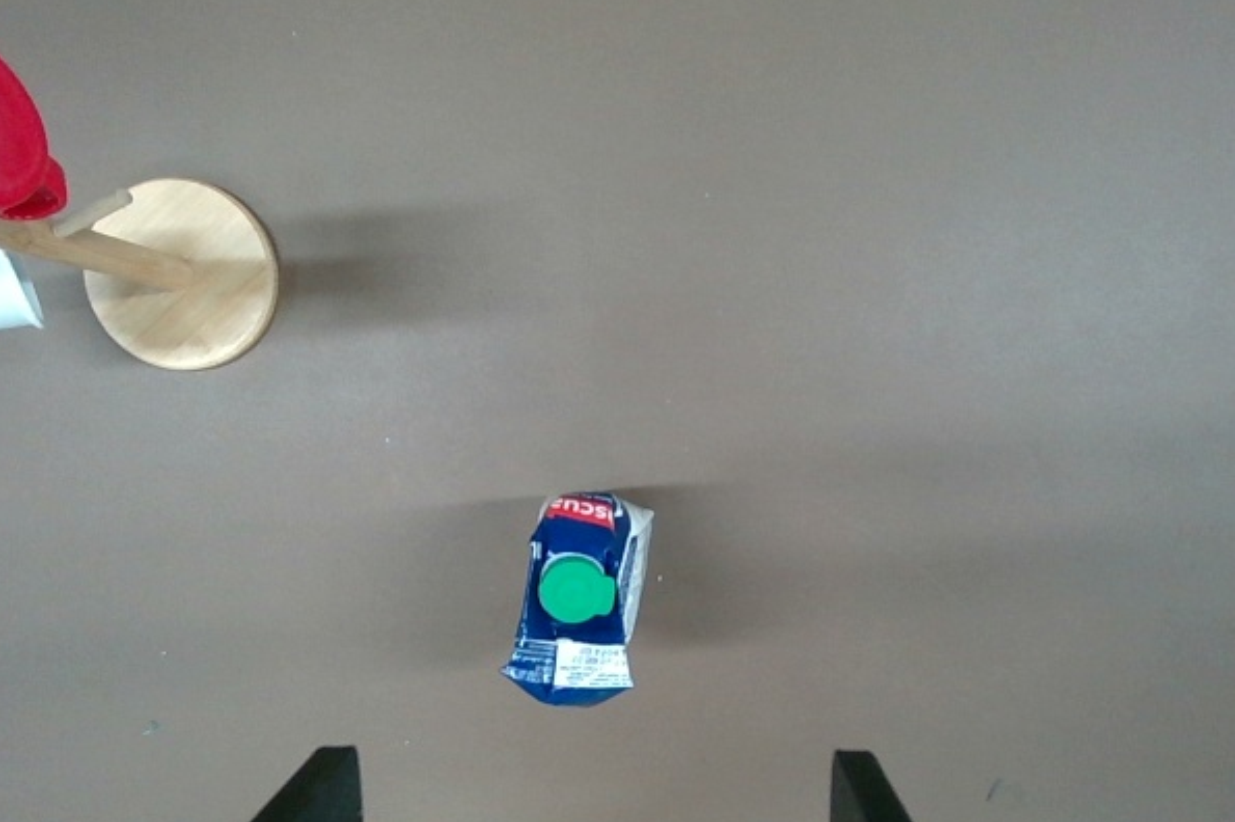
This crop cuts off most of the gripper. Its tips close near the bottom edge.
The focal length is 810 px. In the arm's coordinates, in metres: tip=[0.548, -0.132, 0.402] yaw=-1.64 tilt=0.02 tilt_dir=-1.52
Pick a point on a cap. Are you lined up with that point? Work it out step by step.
Cap: pixel (578, 590)
Going straight down, the gripper lands at: (614, 585)
Offset right in the image ≈ -0.017 m
Offset up in the image ≈ -0.002 m
Image right, in the arm's axes = (cos(yaw), sin(yaw)) = (cos(-1.64), sin(-1.64)) = (-0.069, -0.998)
Image up, in the arm's axes = (-sin(yaw), cos(yaw)) = (0.998, -0.069)
Move = offset right · image right + offset up · image up = -0.017 · (-0.069, -0.998) + (-0.002) · (0.998, -0.069) = (-0.001, 0.017) m
Target = tip + move = (0.548, -0.132) + (-0.001, 0.017) = (0.547, -0.115) m
Length of the move = √((-0.001)² + 0.017²) = 0.017 m
Lined up (within 0.02 m)? 0.017 < 0.02, so yes
